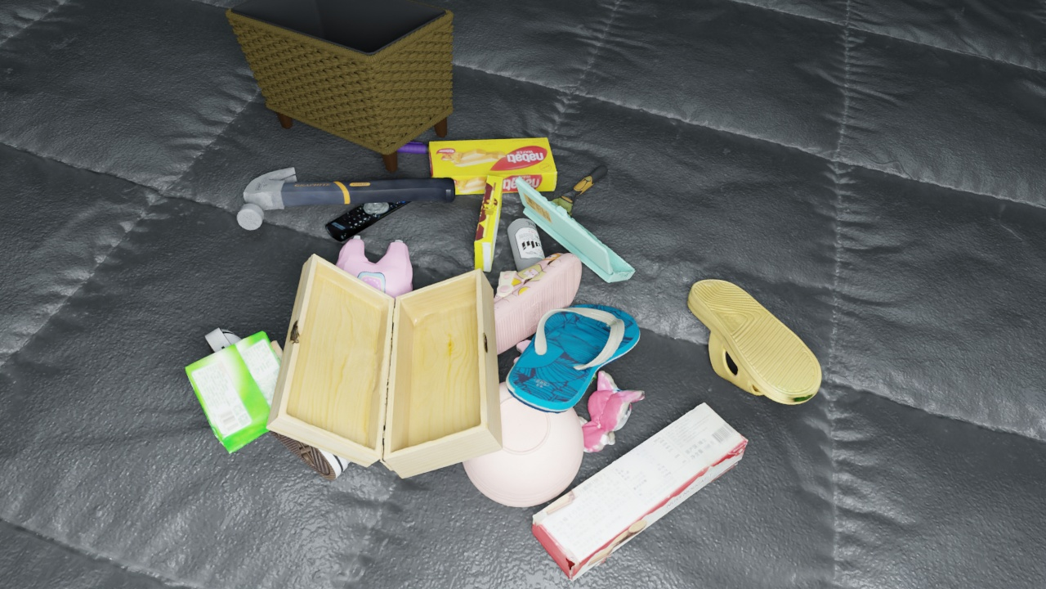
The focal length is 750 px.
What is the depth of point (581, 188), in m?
1.215
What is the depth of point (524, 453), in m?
0.826
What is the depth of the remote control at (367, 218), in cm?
114.3
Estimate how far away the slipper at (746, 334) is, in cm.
99.9
